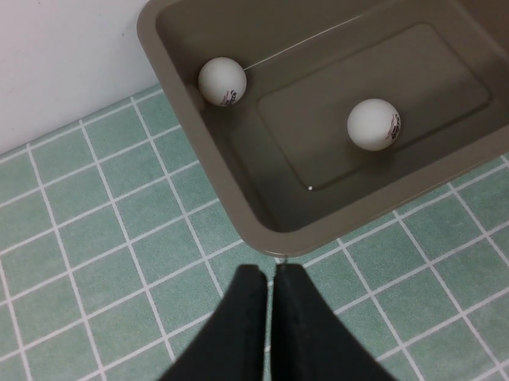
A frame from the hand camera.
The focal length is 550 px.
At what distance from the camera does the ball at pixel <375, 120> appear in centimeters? roughly 41.2 centimetres
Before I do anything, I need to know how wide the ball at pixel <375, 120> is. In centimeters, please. roughly 3.9 centimetres
